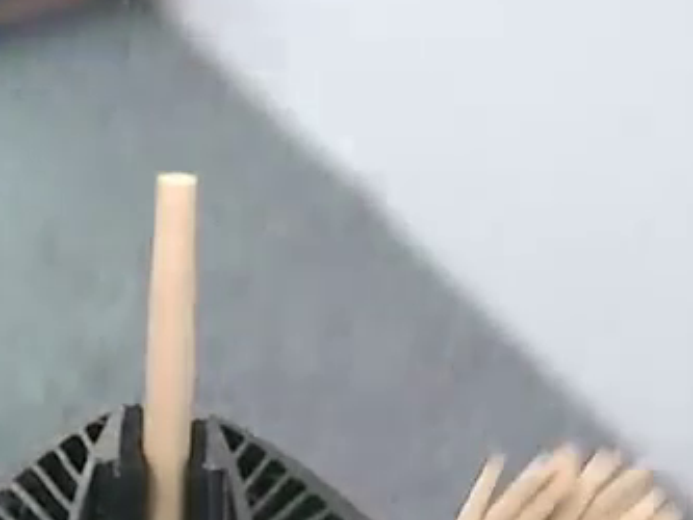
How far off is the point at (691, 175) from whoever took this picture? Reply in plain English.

46.7 cm from the camera.

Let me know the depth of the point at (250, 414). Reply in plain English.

46.1 cm, roughly.

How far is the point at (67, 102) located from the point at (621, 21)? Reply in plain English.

It comes to 31.3 cm.

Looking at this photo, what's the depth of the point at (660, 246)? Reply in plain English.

I'd estimate 49.1 cm.

